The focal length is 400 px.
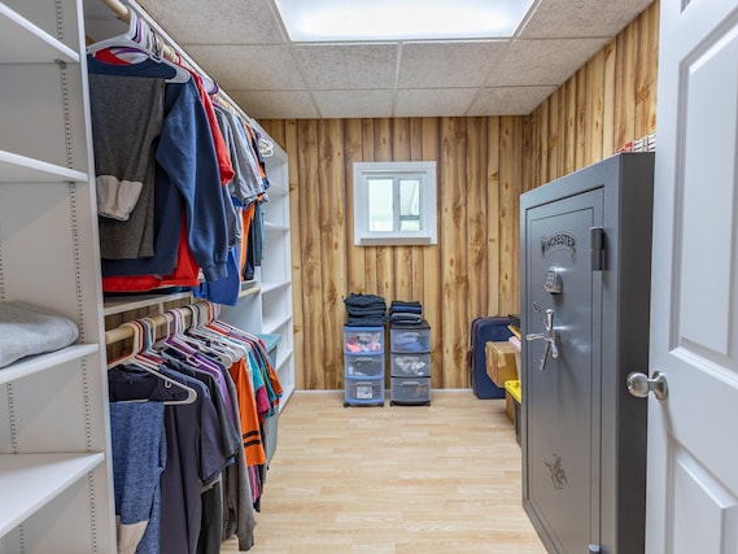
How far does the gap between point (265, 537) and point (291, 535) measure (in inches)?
4.5

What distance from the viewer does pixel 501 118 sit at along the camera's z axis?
3327 mm

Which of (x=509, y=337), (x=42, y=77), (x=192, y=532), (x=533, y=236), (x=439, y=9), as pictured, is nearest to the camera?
(x=42, y=77)

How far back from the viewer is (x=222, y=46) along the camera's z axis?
2152 millimetres

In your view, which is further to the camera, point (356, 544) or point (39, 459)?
point (356, 544)

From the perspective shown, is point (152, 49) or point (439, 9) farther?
point (439, 9)

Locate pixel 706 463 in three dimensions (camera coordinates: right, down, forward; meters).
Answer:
(0.63, 0.35, 0.74)

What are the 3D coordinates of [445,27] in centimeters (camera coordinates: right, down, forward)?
(41, -133, 212)

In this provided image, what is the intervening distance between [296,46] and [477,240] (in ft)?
6.75

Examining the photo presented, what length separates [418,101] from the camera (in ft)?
9.69

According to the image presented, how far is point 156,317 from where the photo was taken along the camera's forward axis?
1558 mm

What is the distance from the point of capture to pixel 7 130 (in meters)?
1.05

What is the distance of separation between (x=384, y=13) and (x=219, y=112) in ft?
3.59

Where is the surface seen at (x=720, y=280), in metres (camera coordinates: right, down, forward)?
(0.63, 0.01, 0.70)

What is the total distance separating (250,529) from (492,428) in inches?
71.1

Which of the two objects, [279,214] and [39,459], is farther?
[279,214]

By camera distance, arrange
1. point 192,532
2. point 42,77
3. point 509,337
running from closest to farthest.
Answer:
point 42,77 < point 192,532 < point 509,337

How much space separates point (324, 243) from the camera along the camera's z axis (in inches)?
136

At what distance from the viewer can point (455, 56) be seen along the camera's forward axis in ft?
7.46

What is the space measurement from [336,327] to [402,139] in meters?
1.71

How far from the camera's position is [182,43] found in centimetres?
213

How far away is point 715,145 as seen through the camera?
27.9 inches

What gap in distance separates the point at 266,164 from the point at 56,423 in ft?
7.84
